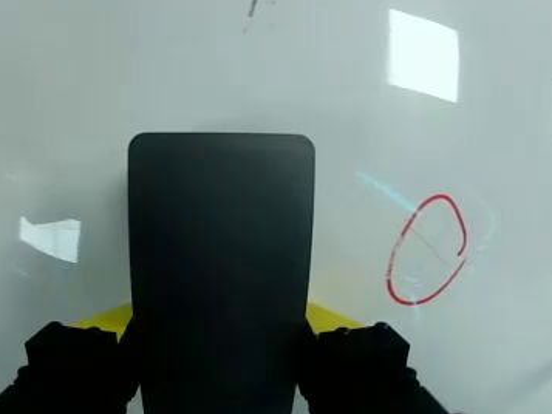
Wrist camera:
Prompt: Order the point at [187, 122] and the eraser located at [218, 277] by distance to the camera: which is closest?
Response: the eraser located at [218, 277]

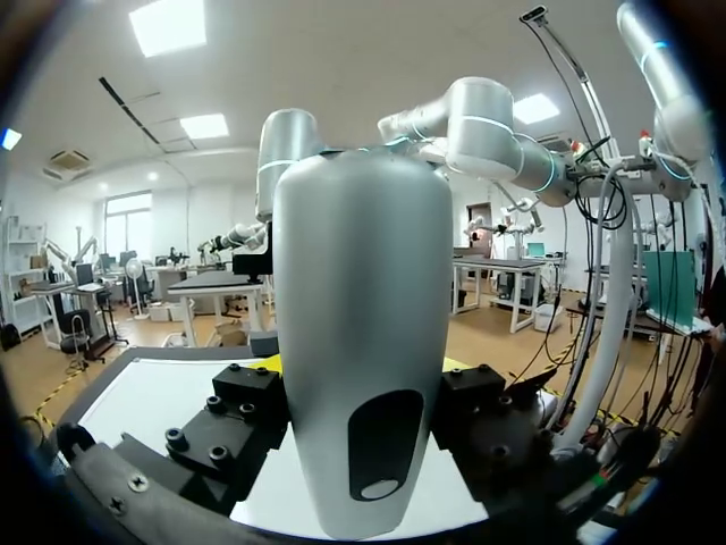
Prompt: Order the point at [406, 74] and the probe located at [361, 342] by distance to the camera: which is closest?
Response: the probe located at [361, 342]

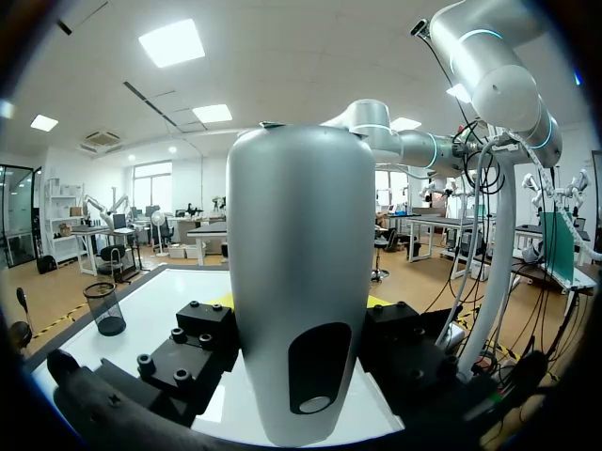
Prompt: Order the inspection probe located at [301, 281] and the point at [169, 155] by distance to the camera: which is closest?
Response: the inspection probe located at [301, 281]

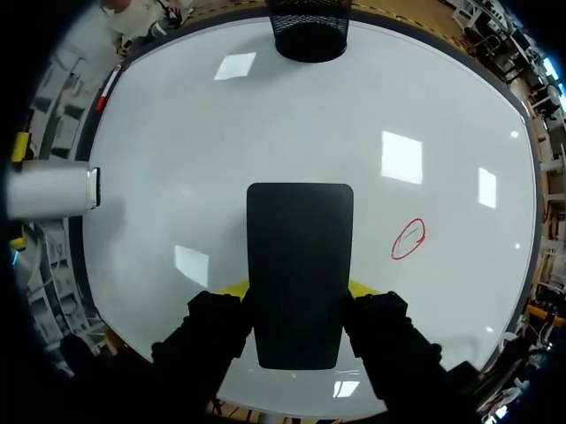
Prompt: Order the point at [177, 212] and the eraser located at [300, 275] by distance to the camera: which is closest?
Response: the eraser located at [300, 275]

